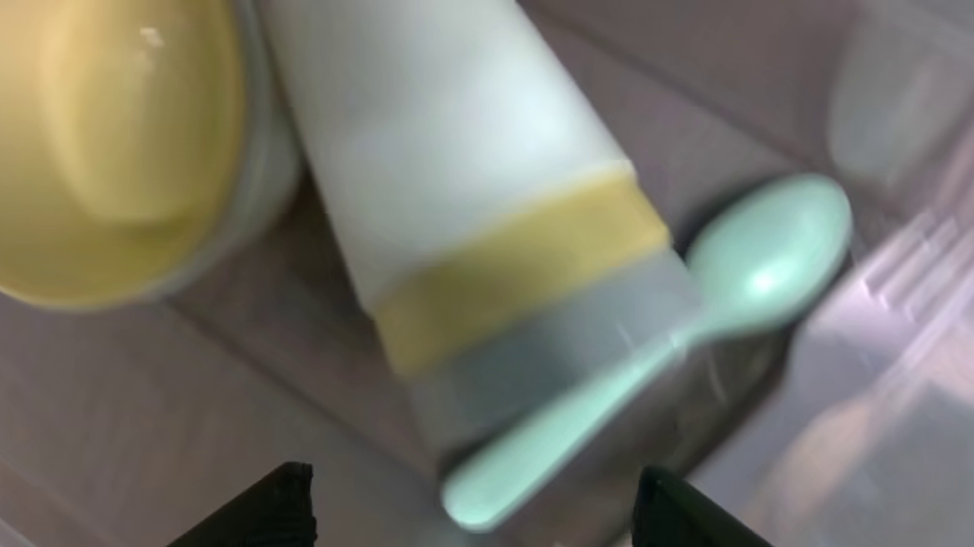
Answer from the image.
Query: In the gripper frame, how far must I translate up or down so I'm aligned with the spoon at x=766, y=255? Reply in plain English.
Result: 0.6 inches up relative to the gripper axis.
Query: The spoon at x=766, y=255 — left of the gripper or not? (Y/N)
Result: N.
Query: Checking alignment with the yellow bowl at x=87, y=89: does the arm go left or right? Reply in plain English.
Result: From what I can see, left.
Query: After a 6 inches push forward along its pointing axis, is the end effector still shy of the yellow bowl? (Y/N)
Result: N.
Query: Up or down, and how much, to bring the fingers in line with the yellow bowl in the wrist camera picture? Reply in plain English.
Result: Go 2.3 inches up.
Query: What's the distance to the spoon at x=766, y=255 from the camera position? Reply in plain English.
Result: Estimated at 6.1 inches.
